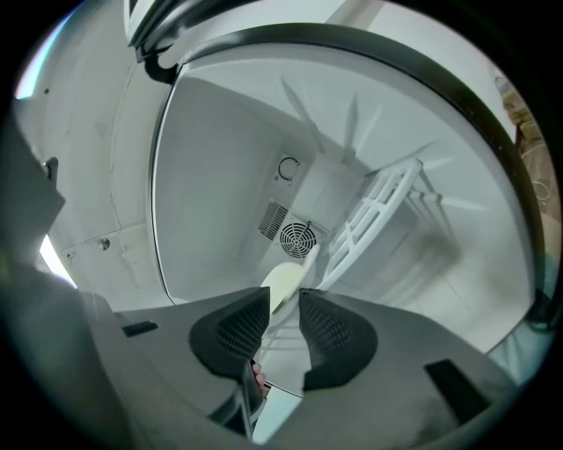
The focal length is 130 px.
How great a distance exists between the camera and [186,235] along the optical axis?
0.614ft

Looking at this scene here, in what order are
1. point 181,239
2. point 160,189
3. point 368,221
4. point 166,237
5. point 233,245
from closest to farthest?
point 368,221, point 160,189, point 166,237, point 181,239, point 233,245

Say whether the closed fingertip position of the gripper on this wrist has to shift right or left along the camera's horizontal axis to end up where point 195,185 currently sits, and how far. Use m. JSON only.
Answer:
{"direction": "left", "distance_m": 0.108}

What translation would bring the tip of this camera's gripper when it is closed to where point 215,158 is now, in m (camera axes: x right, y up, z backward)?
(-0.081, 0.140, -0.048)

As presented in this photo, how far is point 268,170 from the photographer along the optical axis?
267mm

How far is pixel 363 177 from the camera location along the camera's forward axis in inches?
7.76

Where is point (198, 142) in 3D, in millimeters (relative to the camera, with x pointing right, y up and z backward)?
(-95, 92, -122)

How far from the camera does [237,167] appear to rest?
19.6 centimetres

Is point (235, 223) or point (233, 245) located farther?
point (233, 245)

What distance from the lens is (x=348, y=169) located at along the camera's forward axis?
0.207 meters

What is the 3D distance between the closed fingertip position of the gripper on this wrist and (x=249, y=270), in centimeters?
29.0

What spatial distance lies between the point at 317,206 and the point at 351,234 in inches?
5.97

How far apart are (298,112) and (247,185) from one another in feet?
0.592

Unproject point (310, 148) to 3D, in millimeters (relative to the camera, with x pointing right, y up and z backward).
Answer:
(51, 138, -222)

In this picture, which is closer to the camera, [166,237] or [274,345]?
[166,237]

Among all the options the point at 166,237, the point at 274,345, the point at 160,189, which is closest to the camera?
the point at 160,189

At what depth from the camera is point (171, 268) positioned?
0.618 ft

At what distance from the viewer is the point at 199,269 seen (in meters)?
0.258

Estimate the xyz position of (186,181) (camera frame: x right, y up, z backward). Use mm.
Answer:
(-119, 53, -140)

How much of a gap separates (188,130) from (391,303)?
17.51 inches

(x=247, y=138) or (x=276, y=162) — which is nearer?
(x=247, y=138)

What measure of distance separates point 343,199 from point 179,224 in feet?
0.900

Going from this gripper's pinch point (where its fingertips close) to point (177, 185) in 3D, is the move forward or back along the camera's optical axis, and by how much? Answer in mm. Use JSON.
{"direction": "forward", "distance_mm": 26}

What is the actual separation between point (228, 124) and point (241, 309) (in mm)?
187

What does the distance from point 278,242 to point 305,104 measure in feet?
0.897

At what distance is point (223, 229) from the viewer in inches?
10.25

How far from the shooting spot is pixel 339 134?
91 mm
